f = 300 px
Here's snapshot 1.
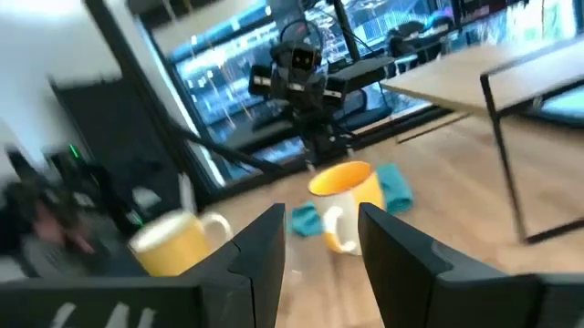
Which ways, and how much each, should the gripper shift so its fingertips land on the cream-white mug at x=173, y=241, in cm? Left 18 centimeters, down 18 centimeters, forward 23 centimeters
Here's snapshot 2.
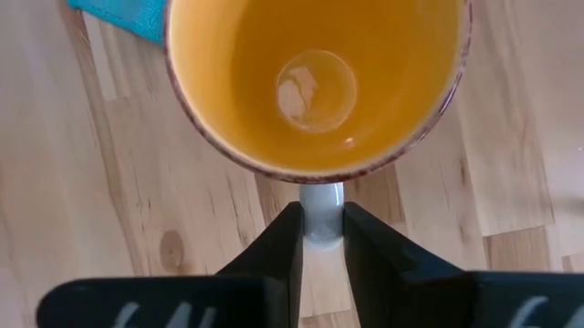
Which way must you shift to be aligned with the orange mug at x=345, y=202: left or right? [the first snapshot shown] Right
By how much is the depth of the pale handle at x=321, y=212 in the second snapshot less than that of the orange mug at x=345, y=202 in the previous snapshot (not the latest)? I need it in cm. 24 centimeters
